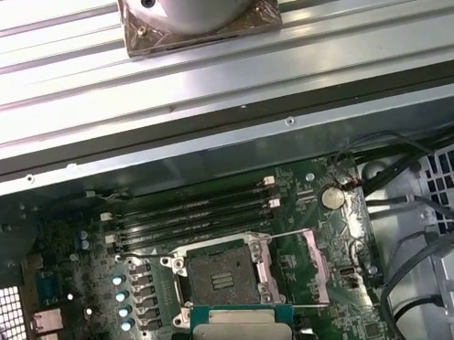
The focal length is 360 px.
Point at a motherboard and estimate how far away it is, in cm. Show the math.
Location: (275, 235)
Endpoints: (31, 273), (381, 272)
Size in the image = √((381 - 31)² + (273 - 272)²) = 350 px
Real size ≈ 31.3 cm
Depth = focal length · real size / size in the image = 360 · 31.3 / 350 = 32.2 cm
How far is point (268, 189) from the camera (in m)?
0.320
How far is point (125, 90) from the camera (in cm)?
36.9
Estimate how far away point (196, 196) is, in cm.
33.3
